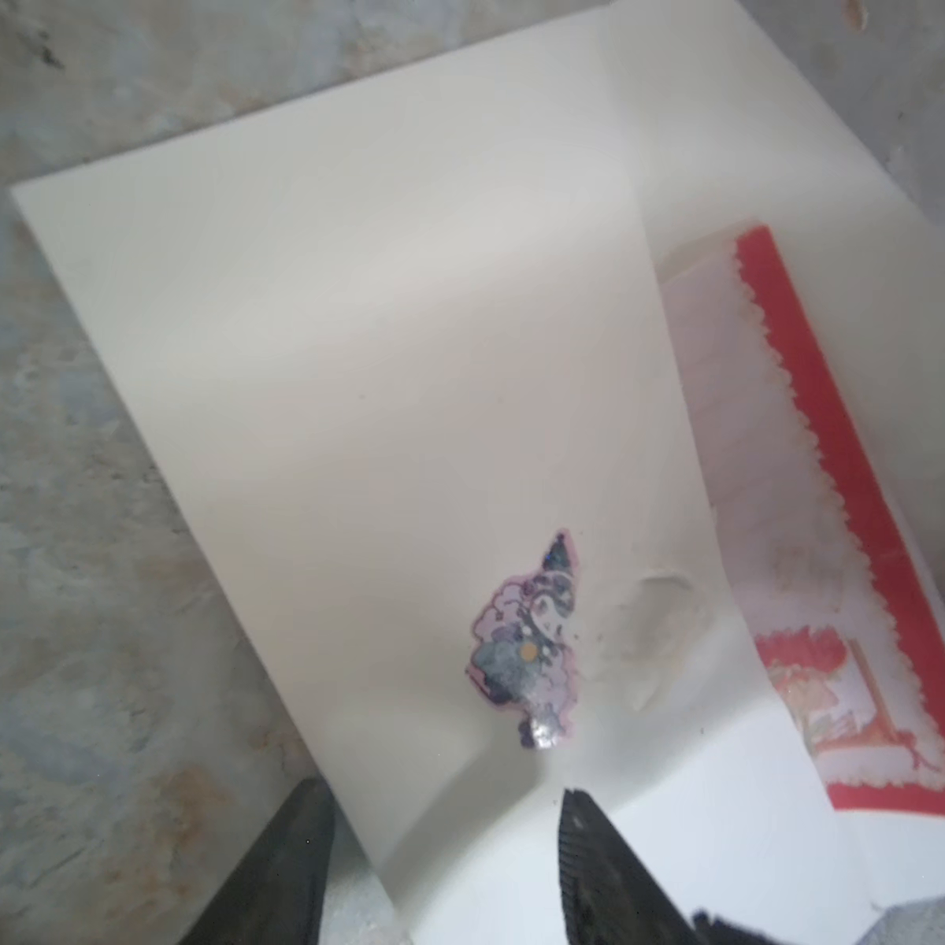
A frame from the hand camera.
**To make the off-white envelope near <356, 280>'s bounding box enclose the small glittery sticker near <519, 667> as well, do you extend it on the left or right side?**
Right.

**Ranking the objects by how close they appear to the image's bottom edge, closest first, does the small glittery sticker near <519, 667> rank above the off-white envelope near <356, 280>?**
Yes.

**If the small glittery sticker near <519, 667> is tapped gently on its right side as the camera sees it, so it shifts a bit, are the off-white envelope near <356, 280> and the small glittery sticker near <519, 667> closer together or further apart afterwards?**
Closer together.

